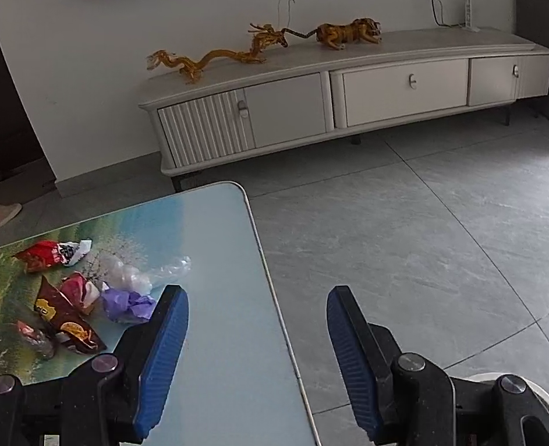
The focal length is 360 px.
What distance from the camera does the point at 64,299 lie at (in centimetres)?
32.7

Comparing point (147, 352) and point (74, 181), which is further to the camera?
point (74, 181)

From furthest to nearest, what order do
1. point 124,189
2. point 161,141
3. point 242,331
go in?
1. point 124,189
2. point 161,141
3. point 242,331

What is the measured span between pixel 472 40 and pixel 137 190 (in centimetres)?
157.6

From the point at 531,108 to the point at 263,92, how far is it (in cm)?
147.5

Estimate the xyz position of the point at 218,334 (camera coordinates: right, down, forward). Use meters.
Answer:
(-0.051, 0.102, 0.313)

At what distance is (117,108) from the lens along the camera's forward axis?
4.317 ft

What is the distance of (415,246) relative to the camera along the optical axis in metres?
0.97

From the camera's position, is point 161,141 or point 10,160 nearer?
point 161,141

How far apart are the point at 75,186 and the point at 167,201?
1.28m

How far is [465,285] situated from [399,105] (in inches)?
28.75

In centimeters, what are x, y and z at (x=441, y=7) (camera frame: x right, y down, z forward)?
(77.1, -95.9, 128.0)

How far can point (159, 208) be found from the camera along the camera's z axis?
18.71 inches

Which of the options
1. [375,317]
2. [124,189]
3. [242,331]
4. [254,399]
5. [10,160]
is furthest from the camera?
[10,160]

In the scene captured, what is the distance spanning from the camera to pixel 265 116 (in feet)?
3.84

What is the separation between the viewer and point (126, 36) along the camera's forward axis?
113.6 centimetres

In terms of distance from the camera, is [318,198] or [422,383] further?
[318,198]

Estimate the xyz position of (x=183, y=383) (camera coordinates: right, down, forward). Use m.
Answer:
(-0.076, 0.138, 0.277)

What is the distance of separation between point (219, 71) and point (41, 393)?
4.053 feet

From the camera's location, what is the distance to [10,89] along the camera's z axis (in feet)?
5.34

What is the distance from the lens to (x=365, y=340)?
9.0 centimetres

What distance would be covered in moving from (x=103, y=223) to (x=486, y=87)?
4.895ft

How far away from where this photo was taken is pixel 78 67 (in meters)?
1.17
